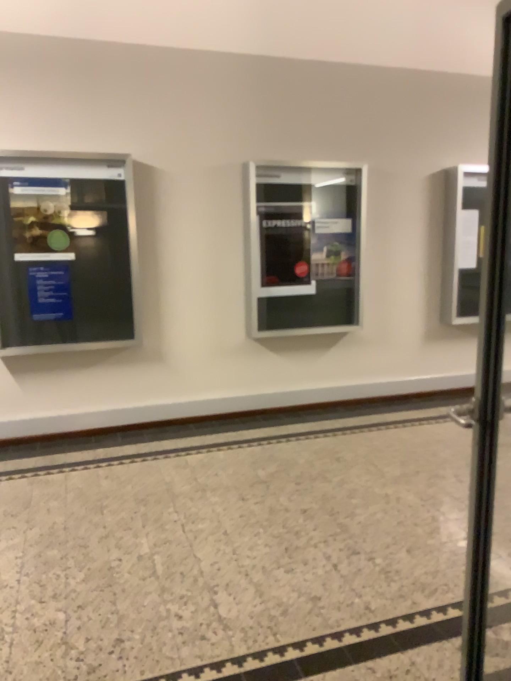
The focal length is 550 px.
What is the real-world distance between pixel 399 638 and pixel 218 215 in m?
3.47

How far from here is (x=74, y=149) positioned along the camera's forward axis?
425cm

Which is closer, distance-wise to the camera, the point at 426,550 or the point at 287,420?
the point at 426,550

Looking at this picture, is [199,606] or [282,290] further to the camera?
[282,290]

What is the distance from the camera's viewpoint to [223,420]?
4.81 m

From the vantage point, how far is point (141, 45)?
4.31m

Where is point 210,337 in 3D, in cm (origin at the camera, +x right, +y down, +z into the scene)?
(-39, 4, 484)

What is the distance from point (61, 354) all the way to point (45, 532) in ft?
5.77

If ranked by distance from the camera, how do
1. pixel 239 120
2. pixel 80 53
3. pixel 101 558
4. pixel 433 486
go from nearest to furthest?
pixel 101 558 → pixel 433 486 → pixel 80 53 → pixel 239 120

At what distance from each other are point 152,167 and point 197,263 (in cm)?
85

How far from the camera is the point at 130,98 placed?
4332mm

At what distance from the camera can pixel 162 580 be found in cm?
253

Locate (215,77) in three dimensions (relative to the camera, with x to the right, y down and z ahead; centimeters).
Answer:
(-32, -209, 453)

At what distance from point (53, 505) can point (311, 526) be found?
1.51 metres

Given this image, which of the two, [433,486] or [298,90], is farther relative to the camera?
[298,90]

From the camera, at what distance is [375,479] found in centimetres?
360

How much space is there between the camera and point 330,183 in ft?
16.0

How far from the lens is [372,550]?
275 centimetres

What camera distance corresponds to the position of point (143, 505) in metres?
3.27

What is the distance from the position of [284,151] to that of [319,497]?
294 cm

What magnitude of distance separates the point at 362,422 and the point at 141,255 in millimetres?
2312

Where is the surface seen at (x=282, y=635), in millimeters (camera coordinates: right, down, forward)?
(108, 1184, 2170)

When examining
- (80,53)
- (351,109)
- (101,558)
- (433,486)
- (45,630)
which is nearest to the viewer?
(45,630)
